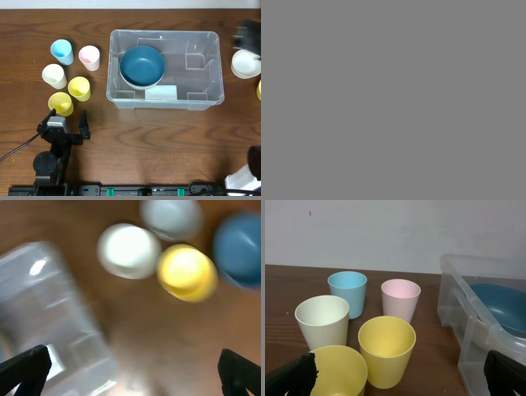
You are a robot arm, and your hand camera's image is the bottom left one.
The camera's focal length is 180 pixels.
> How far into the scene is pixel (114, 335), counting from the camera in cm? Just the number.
42.5
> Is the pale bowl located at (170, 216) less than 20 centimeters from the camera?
nope
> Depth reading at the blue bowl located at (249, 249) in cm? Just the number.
44.2
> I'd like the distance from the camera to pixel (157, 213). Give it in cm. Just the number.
44.1
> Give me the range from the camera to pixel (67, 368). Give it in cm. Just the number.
41.5
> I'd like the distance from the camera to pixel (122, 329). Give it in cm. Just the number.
42.6
